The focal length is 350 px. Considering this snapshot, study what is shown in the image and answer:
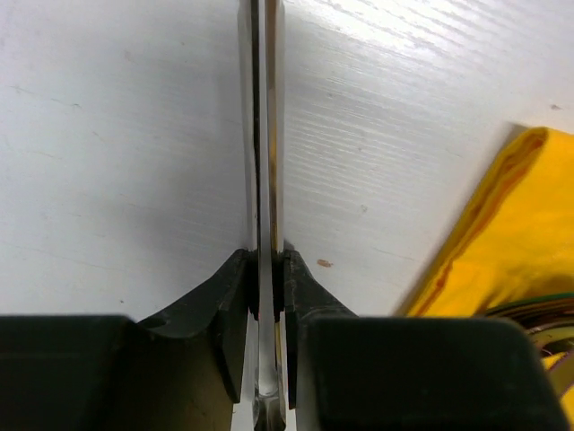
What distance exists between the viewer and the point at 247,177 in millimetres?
132

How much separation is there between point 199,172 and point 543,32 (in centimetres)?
12.2

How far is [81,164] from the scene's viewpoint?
129 millimetres

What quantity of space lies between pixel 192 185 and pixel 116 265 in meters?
0.05

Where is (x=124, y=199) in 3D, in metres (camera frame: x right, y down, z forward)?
(-0.061, -0.007, 0.136)

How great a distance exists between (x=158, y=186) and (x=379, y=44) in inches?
3.63

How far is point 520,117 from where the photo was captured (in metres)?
0.12

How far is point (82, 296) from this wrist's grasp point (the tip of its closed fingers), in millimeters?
88

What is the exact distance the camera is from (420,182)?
0.440 feet

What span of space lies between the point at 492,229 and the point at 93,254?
0.16m

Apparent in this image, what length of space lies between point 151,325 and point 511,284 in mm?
148

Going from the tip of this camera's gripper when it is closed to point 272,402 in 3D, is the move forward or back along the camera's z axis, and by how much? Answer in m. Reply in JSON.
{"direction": "forward", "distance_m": 0.019}

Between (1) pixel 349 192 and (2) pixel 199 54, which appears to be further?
(1) pixel 349 192

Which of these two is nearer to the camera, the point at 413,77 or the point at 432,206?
the point at 413,77

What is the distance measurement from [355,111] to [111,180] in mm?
93

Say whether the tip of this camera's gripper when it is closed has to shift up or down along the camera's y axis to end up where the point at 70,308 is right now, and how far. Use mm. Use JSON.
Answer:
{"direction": "down", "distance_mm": 25}

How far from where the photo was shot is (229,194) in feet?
0.45

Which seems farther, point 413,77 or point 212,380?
point 413,77

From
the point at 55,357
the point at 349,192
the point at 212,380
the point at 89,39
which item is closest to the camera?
the point at 55,357

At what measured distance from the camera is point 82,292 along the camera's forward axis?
15.8cm

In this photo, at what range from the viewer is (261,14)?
0.11 metres

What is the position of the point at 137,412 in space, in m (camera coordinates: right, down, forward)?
(-0.017, 0.023, 0.041)

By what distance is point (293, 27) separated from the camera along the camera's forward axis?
0.11m

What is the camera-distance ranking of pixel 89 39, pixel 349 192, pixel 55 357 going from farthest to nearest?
pixel 349 192, pixel 89 39, pixel 55 357

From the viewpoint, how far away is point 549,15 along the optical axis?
0.11 metres

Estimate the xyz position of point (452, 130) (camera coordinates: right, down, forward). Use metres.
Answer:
(0.061, -0.031, 0.125)

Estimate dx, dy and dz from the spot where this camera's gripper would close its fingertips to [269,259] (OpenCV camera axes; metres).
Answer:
(0.001, 0.000, -0.005)
